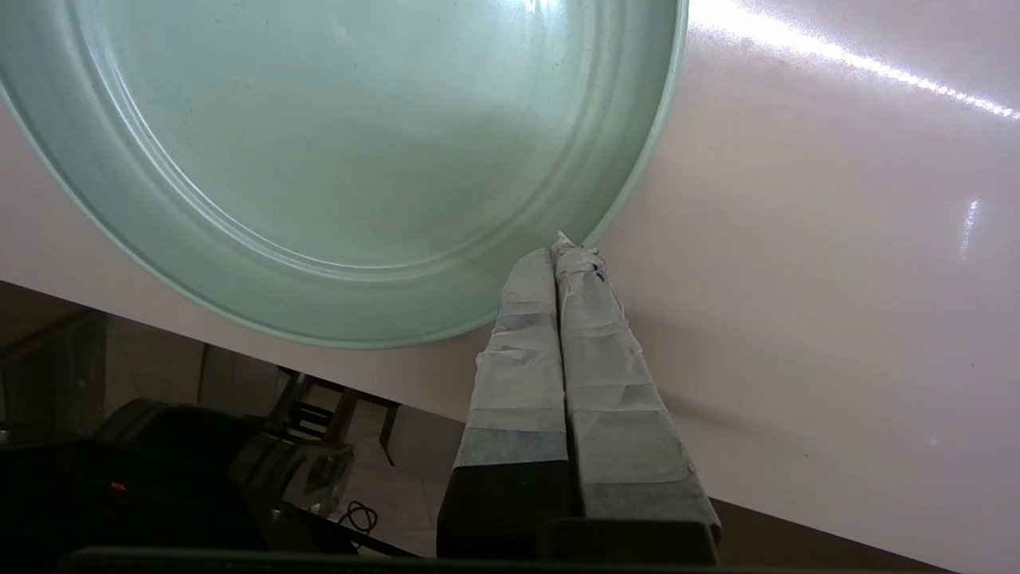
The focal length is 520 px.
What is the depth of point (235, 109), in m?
0.17
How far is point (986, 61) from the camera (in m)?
0.15
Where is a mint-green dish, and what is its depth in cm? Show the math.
Pixel: (323, 152)
Edges: (53, 174), (639, 174)
Span in pixels = 639 - 53 = 586 px
Actual span ≈ 17.6 cm
Depth = focal length · actual span / span in pixels = 520 · 17.6 / 586 = 15.6 cm
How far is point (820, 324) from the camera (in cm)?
18.4
